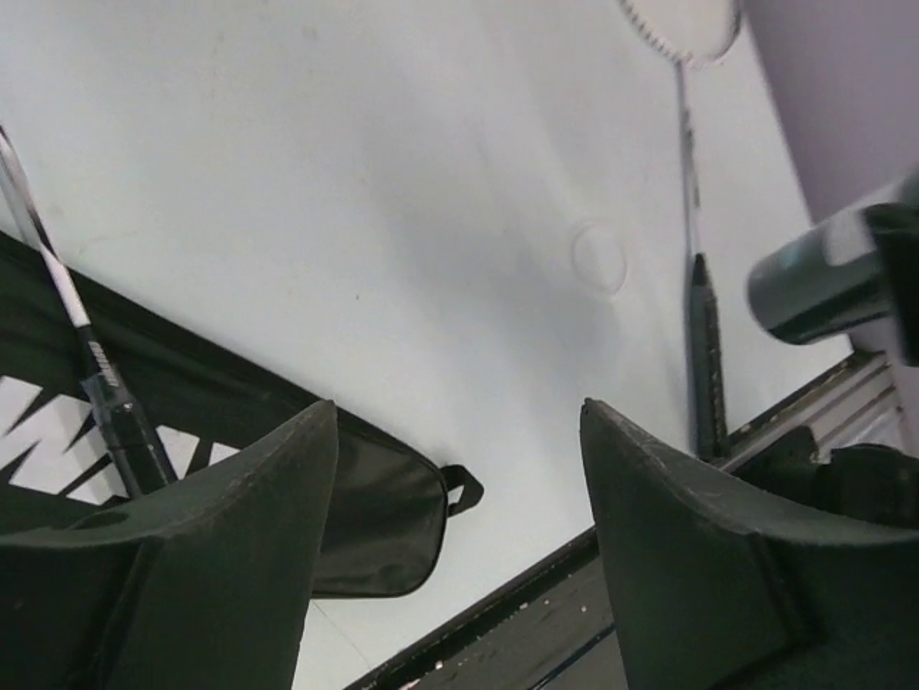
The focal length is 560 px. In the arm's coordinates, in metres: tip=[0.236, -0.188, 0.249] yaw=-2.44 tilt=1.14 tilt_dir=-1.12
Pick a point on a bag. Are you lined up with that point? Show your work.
Bag: at (211, 401)
Going straight down, the gripper lands at: (284, 441)
Gap right in the image ≈ -0.046 m
Gap up in the image ≈ 0.023 m
Image right, in the arm's axes = (cos(yaw), sin(yaw)) = (cos(-2.44), sin(-2.44)) = (-0.764, -0.645)
Image up, in the arm's axes = (-sin(yaw), cos(yaw)) = (0.645, -0.764)
Move = gap right · image right + gap up · image up = -0.046 · (-0.764, -0.645) + 0.023 · (0.645, -0.764) = (0.050, 0.012) m
Goal = tip + move = (0.236, -0.188) + (0.050, 0.012) = (0.286, -0.176) m
Length of the move = √(0.050² + 0.012²) = 0.051 m
Lined up (within 0.02 m)? 0.051 ≥ 0.02, so no
